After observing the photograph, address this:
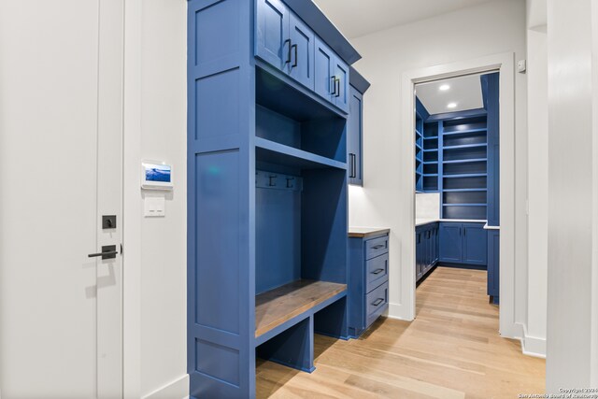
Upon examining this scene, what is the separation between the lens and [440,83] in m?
4.98

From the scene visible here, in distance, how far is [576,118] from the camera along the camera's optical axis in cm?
83

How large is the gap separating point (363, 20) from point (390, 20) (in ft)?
0.90

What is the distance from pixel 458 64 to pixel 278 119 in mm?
1869

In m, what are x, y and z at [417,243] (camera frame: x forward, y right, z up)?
(4.67, 1.71, -0.64)

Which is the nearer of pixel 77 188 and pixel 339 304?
pixel 77 188

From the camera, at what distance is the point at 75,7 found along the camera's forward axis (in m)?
1.45

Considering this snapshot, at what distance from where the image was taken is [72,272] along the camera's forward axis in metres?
1.44

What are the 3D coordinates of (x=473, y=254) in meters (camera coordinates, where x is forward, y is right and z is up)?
(5.83, 3.15, -1.00)

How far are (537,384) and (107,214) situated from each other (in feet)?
8.97

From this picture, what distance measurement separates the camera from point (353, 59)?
283cm

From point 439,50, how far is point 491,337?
2.73 metres

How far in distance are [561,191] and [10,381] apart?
2078mm

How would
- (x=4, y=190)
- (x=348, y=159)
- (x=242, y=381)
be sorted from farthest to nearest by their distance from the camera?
(x=348, y=159) > (x=242, y=381) > (x=4, y=190)

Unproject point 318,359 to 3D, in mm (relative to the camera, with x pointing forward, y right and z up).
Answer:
(2414, 143, -1196)

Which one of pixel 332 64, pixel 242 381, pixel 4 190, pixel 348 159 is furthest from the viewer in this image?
pixel 348 159

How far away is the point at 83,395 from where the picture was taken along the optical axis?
1.48 metres

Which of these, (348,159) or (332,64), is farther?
(348,159)

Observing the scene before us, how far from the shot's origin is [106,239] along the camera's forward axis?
1551mm

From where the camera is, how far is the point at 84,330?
1478 millimetres

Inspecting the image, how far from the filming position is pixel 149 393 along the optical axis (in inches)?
66.9

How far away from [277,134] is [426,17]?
202 cm

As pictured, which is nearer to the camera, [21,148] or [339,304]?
[21,148]
